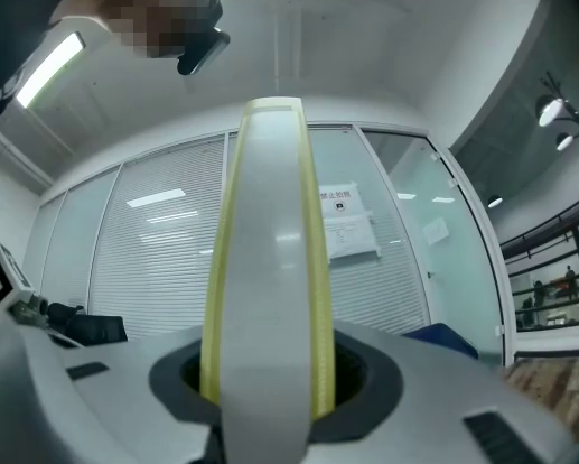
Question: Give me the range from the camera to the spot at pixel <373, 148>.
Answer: 131 cm

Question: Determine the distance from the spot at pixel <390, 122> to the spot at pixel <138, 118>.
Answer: 293 cm

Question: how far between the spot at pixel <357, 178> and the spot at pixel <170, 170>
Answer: 138 cm

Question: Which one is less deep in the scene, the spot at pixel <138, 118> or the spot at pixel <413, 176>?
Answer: the spot at pixel <413, 176>

